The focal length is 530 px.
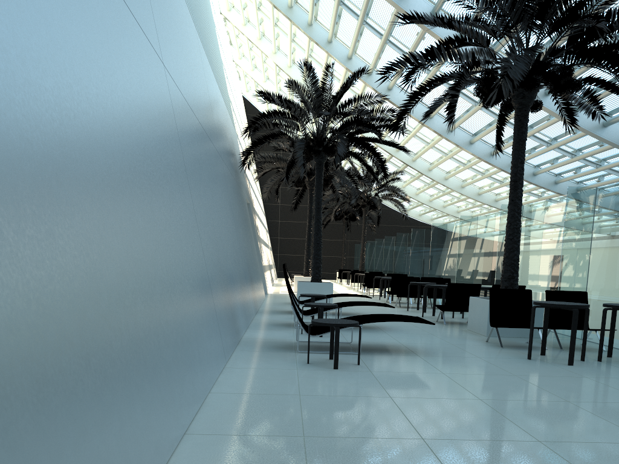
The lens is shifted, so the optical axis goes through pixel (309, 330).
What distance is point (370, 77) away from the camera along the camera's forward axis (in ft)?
66.5

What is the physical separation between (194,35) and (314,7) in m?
10.9

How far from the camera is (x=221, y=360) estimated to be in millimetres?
5685

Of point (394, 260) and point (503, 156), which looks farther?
point (394, 260)

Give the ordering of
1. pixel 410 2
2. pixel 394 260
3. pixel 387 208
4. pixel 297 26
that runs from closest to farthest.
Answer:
pixel 410 2
pixel 297 26
pixel 394 260
pixel 387 208

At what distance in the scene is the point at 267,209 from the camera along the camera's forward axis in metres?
39.1

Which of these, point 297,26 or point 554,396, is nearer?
point 554,396

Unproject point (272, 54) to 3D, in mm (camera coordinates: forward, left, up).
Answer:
(25763, 1788, 13467)

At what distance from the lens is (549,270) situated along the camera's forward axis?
34.8 ft

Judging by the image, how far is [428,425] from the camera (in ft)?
12.9

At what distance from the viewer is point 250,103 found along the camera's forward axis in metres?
38.1

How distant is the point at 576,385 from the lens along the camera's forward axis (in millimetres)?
5552

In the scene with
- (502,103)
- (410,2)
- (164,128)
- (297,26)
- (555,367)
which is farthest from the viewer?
(297,26)

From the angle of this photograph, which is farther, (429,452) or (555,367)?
(555,367)

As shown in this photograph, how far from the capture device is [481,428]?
391 cm

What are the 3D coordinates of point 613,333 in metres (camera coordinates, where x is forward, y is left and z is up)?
(7.44, -4.30, -0.04)

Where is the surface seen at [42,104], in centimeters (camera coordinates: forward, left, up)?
(222, 113, 95)

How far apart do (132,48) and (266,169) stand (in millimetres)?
17446

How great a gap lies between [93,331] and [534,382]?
15.6 ft

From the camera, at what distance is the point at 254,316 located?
36.7 ft

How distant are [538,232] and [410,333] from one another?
407cm

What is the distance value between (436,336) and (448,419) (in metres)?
5.17

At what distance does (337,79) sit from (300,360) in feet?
67.0
